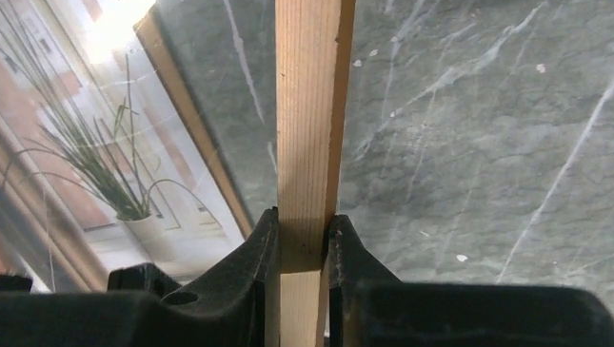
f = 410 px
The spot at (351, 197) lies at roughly 276 mm from the camera.
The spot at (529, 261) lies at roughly 256 mm from the camera.
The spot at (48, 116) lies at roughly 324 mm from the camera.
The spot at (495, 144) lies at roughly 226 mm from the camera.
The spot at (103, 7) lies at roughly 259 mm from the camera.
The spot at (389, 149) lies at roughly 249 mm from the camera.
